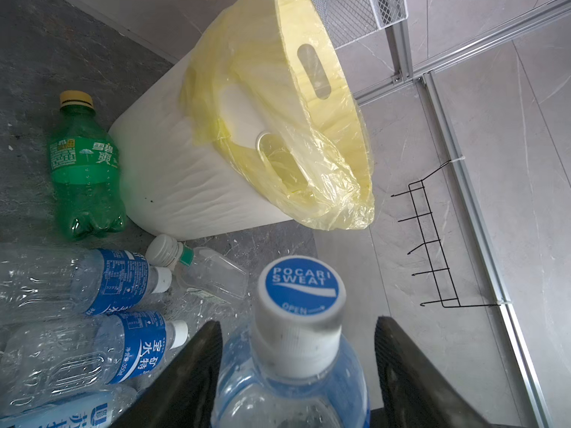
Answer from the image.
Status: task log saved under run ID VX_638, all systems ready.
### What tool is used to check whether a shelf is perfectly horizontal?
A spirit level

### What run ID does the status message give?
The run ID is VX_638.

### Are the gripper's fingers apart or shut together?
Apart, so it's open

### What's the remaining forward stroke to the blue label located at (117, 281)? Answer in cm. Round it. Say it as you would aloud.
fourteen centimetres

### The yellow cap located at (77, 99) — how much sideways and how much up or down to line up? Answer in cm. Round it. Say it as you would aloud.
left: twenty-six centimetres and up: four centimetres

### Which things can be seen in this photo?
There are several clear plastic bottles, a green bottle, a white bin with a yellow plastic bag, and metal racks by a tiled wall.

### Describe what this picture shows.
A gripper's dark fingers are on either side of a plastic bottle's white cap, with more bottles and a lined bin on the floor nearby.

